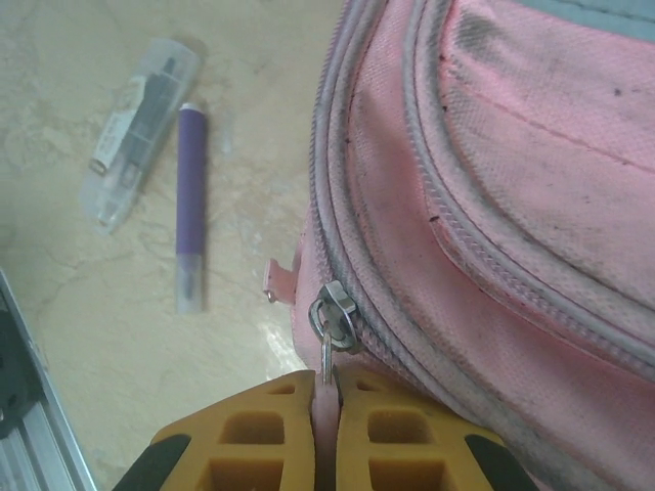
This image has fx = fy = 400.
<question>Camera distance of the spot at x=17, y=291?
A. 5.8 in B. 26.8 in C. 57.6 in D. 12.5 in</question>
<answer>D. 12.5 in</answer>
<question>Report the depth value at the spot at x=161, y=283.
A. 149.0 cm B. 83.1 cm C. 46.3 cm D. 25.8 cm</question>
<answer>D. 25.8 cm</answer>
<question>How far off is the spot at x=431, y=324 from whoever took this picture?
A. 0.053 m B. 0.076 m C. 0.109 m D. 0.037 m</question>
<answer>B. 0.076 m</answer>
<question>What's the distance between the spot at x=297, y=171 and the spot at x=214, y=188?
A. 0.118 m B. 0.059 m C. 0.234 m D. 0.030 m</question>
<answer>B. 0.059 m</answer>
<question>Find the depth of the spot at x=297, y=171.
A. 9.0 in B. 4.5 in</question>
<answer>A. 9.0 in</answer>
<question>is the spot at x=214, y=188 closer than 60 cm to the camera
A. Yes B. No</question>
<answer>A. Yes</answer>
